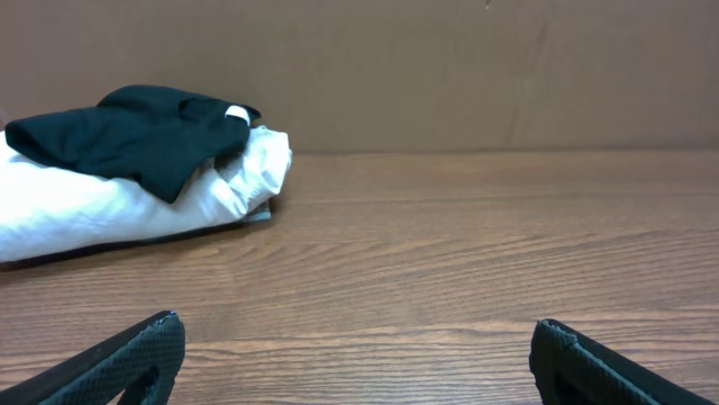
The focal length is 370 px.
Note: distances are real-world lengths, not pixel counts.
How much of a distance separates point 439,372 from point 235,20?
1.608 ft

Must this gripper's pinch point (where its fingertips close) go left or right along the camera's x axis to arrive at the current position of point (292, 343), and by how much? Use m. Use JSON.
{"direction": "left", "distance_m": 0.054}

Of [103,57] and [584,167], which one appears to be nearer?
[103,57]

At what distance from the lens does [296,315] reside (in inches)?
12.47

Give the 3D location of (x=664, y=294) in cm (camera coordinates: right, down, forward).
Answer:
(29.7, 8.8, 35.3)

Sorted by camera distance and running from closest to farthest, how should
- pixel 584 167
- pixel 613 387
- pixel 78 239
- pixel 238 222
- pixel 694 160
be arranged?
pixel 613 387, pixel 78 239, pixel 238 222, pixel 584 167, pixel 694 160

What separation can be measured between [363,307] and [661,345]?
250 mm

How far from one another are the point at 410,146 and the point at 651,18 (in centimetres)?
41.4

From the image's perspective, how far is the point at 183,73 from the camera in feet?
1.719

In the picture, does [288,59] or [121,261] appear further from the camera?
[288,59]

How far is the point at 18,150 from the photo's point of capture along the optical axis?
13.20 inches

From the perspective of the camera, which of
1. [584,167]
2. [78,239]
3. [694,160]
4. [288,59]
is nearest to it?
[78,239]

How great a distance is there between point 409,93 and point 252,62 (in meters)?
0.242

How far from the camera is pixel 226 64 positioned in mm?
523

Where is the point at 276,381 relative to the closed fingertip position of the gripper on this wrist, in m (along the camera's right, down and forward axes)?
(-0.060, 0.095, 0.167)

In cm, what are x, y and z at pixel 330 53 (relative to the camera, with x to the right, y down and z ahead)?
(-4.4, -21.8, 52.9)

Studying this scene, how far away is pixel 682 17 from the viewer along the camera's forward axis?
562mm

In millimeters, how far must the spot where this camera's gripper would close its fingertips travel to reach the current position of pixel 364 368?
201

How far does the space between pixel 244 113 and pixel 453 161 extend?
0.342 m

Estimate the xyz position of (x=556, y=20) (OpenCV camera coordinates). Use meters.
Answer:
(0.293, -0.273, 0.540)

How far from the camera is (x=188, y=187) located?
0.357m

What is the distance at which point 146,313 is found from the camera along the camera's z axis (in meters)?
0.312

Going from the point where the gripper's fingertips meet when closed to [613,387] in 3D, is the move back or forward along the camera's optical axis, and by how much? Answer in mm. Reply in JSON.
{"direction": "back", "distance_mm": 29}

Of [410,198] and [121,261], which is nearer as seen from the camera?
[121,261]

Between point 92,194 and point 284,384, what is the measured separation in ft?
0.805

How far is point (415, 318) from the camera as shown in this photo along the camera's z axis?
0.317 m

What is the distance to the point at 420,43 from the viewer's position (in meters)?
0.535
